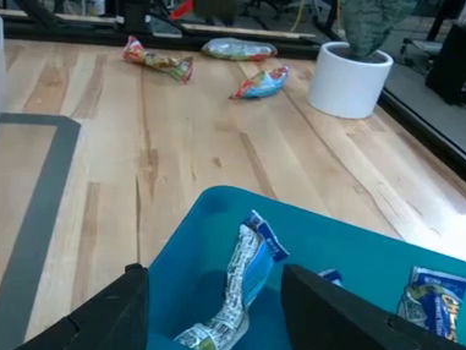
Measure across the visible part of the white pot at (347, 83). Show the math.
Real size ≈ 9.1 cm
Opposite edges: (315, 72), (382, 90)
Size in the image = √((382 − 315)² + (90 − 72)²) = 69 px
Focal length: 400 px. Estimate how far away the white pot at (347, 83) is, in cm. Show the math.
Distance from the camera = focal length × real size ÷ size in the image = 400 × 9.1 ÷ 69 = 52.8 cm
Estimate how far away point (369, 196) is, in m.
0.396
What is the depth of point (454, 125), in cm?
277.3
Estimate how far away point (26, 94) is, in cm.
49.4
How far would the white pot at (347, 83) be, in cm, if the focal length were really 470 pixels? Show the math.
Distance from the camera = focal length × real size ÷ size in the image = 470 × 9.1 ÷ 69 = 62.0 cm
